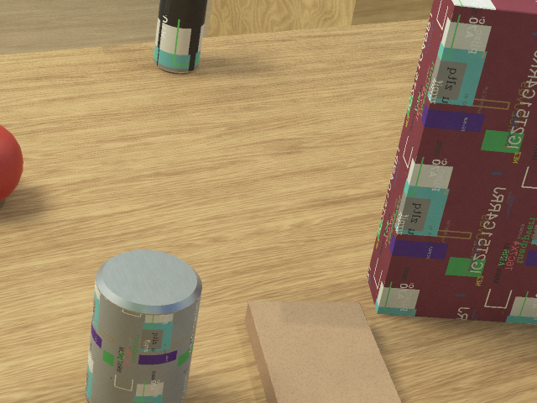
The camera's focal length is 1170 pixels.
Check: the can at pixel [143, 328] nearer than 170 centimeters to camera?
=> Yes.
Between pixel [336, 13] and pixel [435, 294], which is at greater depth?
=> pixel [336, 13]
So how far away from us is pixel [355, 354] in this picture, in centimetres?
=> 91.2
